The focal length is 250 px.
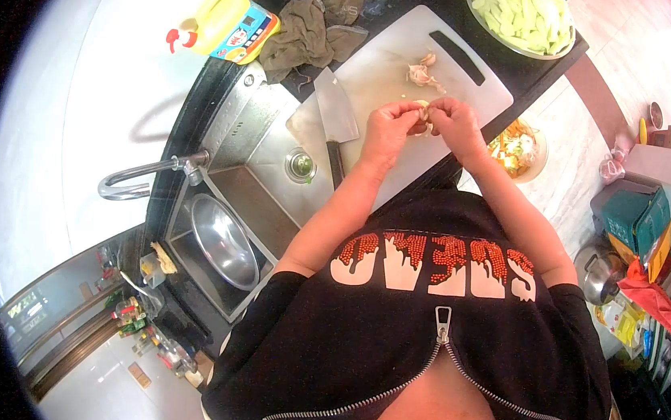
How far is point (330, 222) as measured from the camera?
0.35 m

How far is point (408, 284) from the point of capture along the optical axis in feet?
0.67

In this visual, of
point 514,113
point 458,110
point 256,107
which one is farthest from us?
point 256,107

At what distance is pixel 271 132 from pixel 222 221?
0.41 m

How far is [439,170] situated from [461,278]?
287 mm

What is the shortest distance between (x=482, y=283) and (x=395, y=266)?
0.08 m

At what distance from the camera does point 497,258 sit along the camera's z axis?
7.90 inches

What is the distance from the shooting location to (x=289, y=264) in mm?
347

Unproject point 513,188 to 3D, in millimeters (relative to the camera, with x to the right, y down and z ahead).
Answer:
(241, -31, 274)

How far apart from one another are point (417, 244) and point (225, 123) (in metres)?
0.60

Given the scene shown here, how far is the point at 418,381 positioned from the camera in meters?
0.15

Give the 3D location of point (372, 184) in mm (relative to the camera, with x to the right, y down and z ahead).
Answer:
(52, -36, 347)

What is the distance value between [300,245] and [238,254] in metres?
0.64

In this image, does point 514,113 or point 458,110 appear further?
point 514,113

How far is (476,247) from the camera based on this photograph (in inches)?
8.53

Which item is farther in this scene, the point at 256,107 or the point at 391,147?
the point at 256,107

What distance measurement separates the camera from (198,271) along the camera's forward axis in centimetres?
90.6

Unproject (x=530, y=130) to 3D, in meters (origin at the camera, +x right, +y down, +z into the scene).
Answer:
(0.789, -0.341, 0.748)

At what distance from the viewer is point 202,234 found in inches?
34.77

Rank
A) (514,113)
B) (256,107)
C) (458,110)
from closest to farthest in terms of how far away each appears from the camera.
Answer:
(458,110), (514,113), (256,107)

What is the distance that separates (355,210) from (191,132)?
598 mm

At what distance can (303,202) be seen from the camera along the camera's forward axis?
779mm
